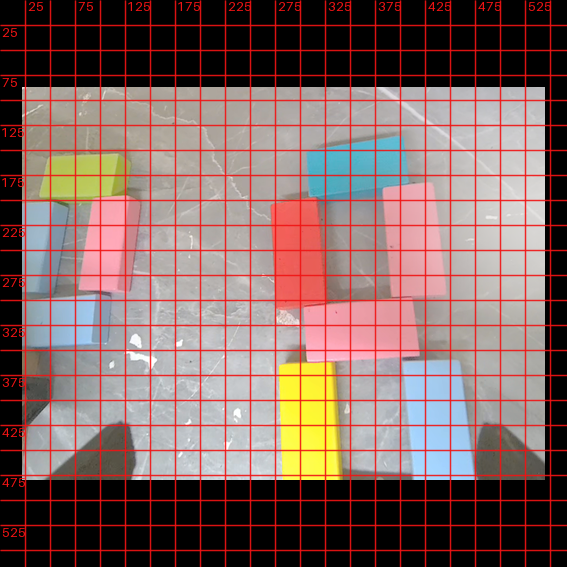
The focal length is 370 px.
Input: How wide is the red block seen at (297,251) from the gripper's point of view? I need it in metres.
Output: approximately 0.030 metres
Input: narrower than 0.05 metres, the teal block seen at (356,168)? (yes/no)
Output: yes
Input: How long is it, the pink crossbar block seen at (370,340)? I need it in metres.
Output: approximately 0.059 metres
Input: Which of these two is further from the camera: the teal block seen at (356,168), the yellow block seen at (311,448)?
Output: the teal block
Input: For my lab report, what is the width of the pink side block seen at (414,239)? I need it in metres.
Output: approximately 0.029 metres
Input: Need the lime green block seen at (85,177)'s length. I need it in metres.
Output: approximately 0.065 metres
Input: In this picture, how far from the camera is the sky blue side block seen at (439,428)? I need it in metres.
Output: approximately 0.179 metres
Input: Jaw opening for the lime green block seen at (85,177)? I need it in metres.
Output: approximately 0.034 metres
